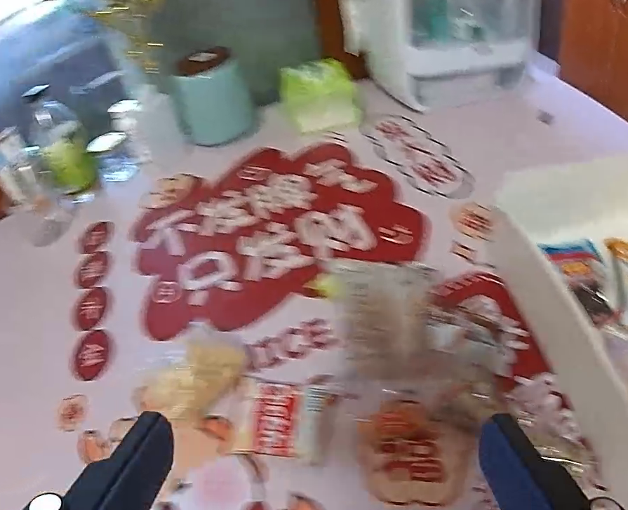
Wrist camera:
How much farther the surface at (431, 12) is than the surface at (379, 349) from the camera: 21.2 cm.
The distance between the lens and the surface at (45, 506) is 6.2 cm.
The surface at (335, 94) and the surface at (45, 506) are 60.8 cm apart.
Of the two, the surface at (381, 420) and the surface at (335, 94), the farther is the surface at (335, 94).
Looking through the camera, the surface at (572, 434) is about 27.6 cm away.
The distance of the surface at (379, 349) from the surface at (381, 420) is about 5.9 cm.
